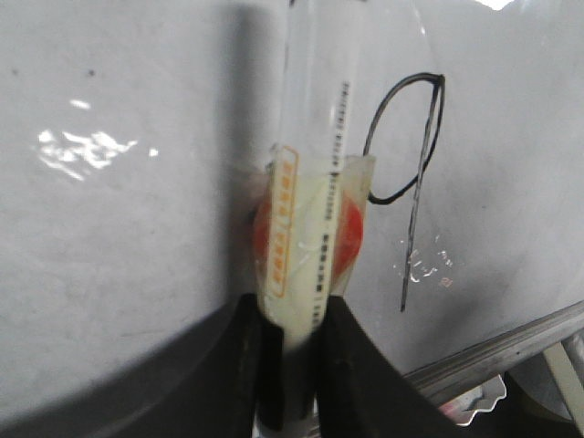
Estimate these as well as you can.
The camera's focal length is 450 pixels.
From where this photo was taken, how far away is the surface at 404,225, in centimeters? A rough figure will do. Number only.
=> 17
Tell me how far it is between the surface at 139,174 and the surface at 152,75. I need it in centimeters. A rough figure will do. Number only.
=> 2
How far away does the surface at 152,75 sit from the point where this was shot, in centimeters? A rough figure will do. Number only.
=> 10
how far away is the surface at 114,305 from the camera in this shot
I need it in centimeters. A rough figure will do. Number only.
=> 11
Find the distance between the surface at 139,174 and the camera. I need it in centimeters. A rough figure will do. Number only.
=> 10
Roughly how far is the surface at 124,403 from the surface at 4,318 in the actual scene, in centimeters? A rough figure will do. Number only.
=> 4
